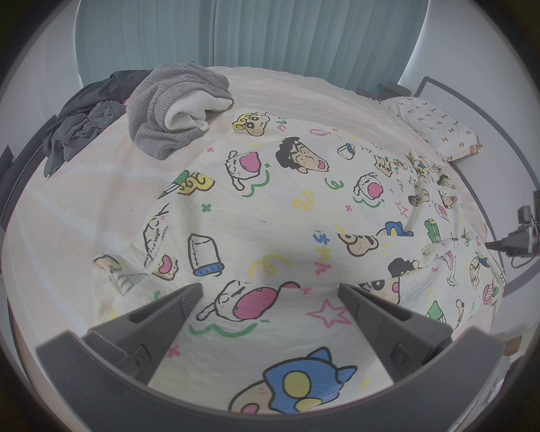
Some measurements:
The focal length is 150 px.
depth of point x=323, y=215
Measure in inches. Somewhere near 4.7 inches.
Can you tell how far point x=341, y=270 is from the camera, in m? The camera is 0.083 meters from point x=341, y=270.
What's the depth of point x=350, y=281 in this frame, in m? Close to 0.081 meters.
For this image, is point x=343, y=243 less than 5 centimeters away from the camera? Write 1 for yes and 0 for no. 0
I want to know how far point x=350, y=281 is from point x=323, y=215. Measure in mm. I'd say 57 millimeters.
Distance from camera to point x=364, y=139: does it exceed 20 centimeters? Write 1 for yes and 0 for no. 1
